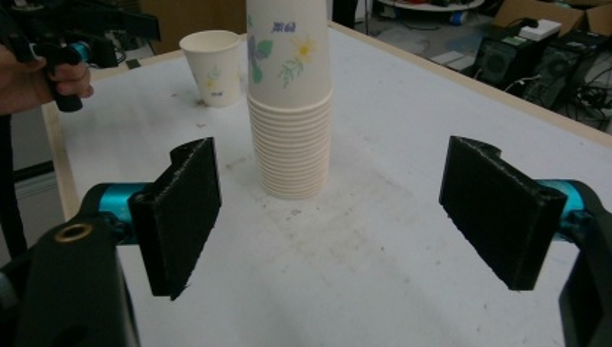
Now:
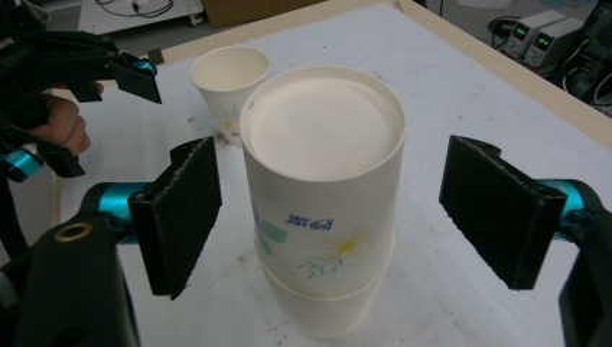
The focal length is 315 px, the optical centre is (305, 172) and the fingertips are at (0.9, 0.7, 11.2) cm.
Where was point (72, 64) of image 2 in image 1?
[92, 14]
